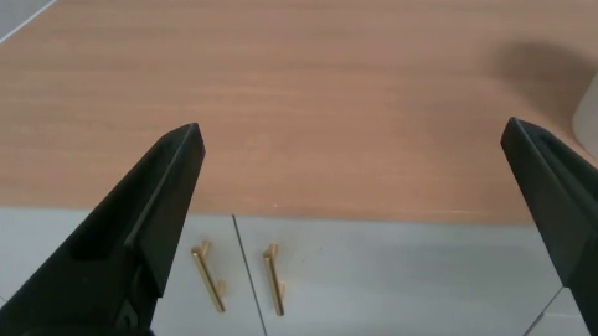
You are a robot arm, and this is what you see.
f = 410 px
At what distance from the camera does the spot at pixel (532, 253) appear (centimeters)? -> It's about 43.2 centimeters away.
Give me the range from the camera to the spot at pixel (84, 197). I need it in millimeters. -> It's 420 millimeters away.
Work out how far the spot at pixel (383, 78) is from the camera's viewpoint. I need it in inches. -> Depth: 21.6 inches.
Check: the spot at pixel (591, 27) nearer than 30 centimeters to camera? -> No
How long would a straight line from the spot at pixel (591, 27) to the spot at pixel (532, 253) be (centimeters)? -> Roughly 45.9 centimeters in a straight line.
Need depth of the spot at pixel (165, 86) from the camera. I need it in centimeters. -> 55.6 centimeters or so.
